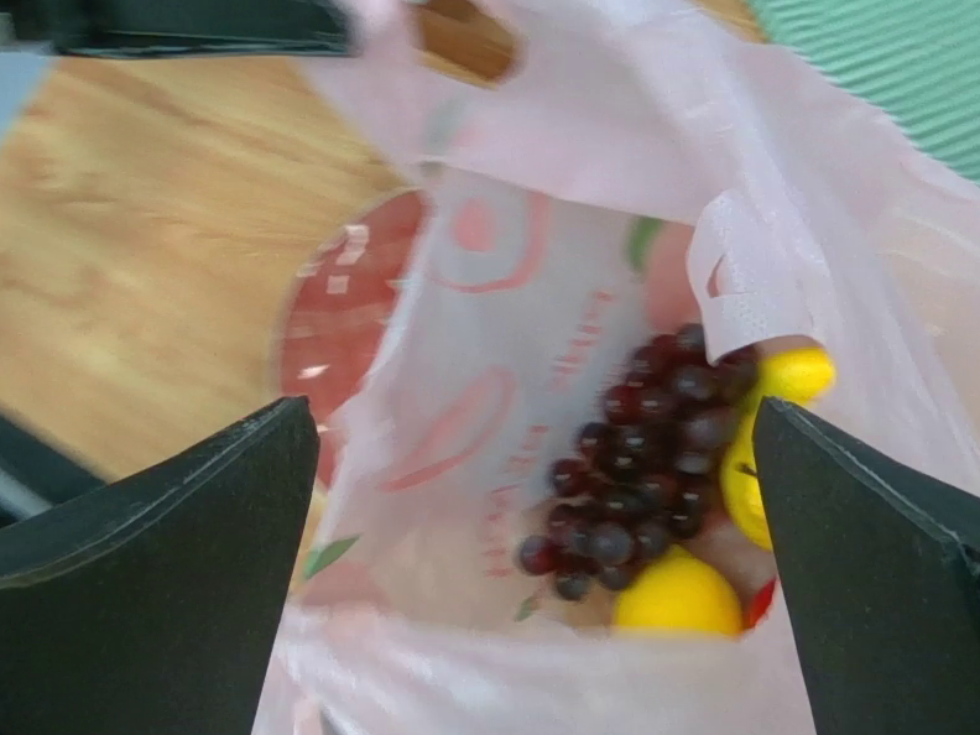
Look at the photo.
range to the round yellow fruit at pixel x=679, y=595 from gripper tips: 10.3 in.
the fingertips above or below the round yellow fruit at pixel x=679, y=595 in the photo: Above.
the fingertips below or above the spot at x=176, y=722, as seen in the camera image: Above.
